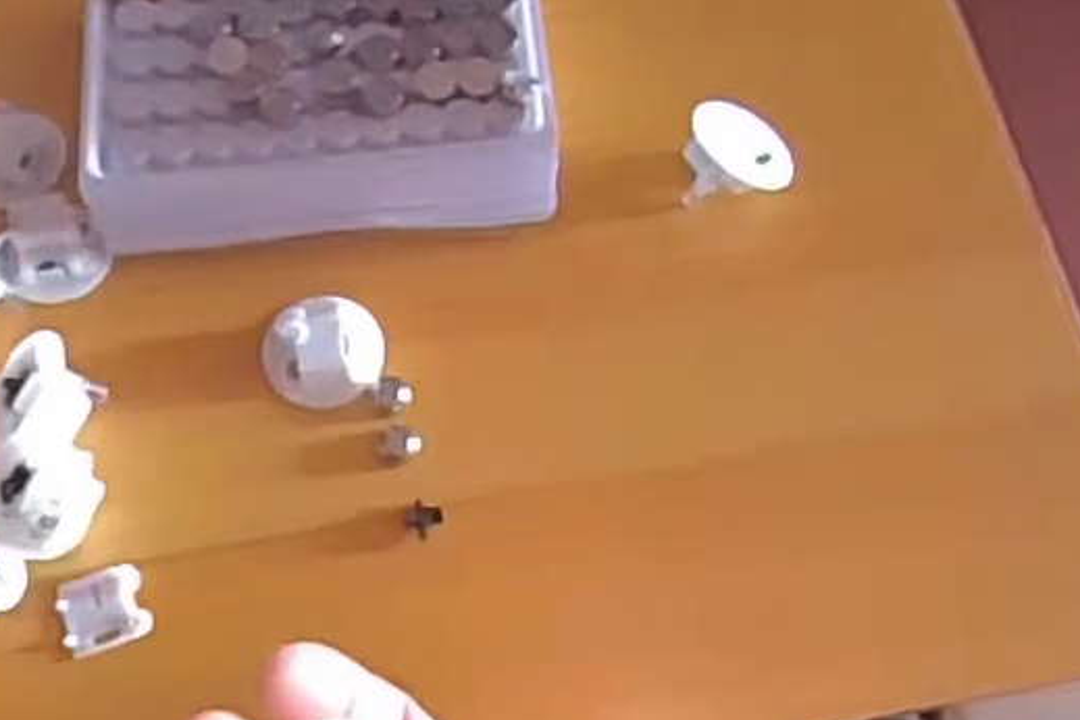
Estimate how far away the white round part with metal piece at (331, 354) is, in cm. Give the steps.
Opposite edges: (260, 354), (386, 354)
Physical size: about 3.5 cm
Apparent size = 386 - 260 = 126 px
Focal length: about 1450 px
Depth = focal length * physical size / apparent size = 1450 * 3.5 / 126 = 40.3 cm
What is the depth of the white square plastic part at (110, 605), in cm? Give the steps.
Opposite edges: (61, 642), (153, 617)
Physical size: about 2.5 cm
Apparent size = sqrt((153 - 61)^2 + (642 - 617)^2) = 95 px
Depth = focal length * physical size / apparent size = 1450 * 2.5 / 95 = 38.2 cm
